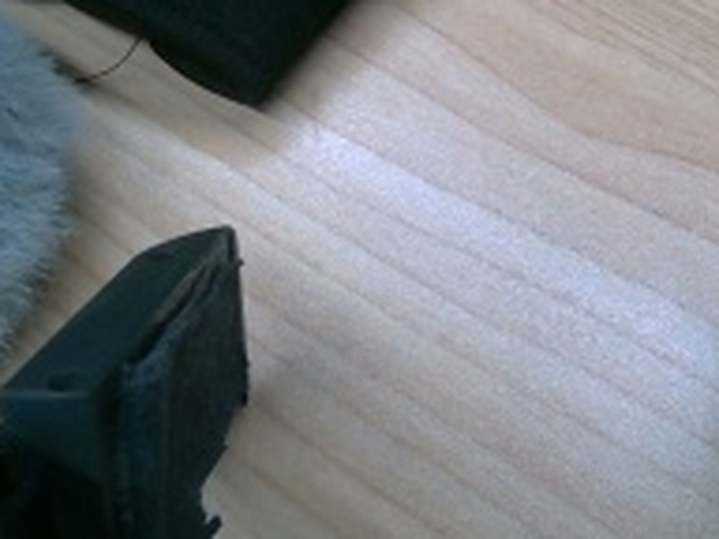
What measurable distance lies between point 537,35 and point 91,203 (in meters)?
0.07

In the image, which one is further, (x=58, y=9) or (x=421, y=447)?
(x=58, y=9)

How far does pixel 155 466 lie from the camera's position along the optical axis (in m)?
0.07

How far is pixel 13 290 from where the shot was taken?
11.5 cm

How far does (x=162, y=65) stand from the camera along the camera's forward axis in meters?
0.14

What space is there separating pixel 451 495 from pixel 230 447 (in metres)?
0.03

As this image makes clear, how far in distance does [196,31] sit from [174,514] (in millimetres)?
76

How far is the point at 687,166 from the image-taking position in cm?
11.8

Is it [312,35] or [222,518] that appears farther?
[312,35]

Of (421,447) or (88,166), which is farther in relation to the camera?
(88,166)

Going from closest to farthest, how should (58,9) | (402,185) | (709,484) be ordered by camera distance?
(709,484)
(402,185)
(58,9)

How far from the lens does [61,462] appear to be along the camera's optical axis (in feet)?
0.21

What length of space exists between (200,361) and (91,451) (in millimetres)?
17

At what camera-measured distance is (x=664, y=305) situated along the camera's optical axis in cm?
10.9

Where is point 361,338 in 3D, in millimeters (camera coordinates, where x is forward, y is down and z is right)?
(112, 9, 1)

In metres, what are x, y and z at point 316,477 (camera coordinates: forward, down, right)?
(0.105, 0.026, -0.005)

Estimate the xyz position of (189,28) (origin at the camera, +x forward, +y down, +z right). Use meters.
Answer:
(0.123, -0.036, -0.025)

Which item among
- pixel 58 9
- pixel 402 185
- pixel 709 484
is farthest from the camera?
pixel 58 9

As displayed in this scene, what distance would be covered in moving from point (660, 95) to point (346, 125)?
0.05 meters

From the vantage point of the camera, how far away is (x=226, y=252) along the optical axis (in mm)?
89

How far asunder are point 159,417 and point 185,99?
0.07 metres

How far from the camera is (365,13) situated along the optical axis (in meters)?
0.14

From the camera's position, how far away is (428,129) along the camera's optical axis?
0.12m
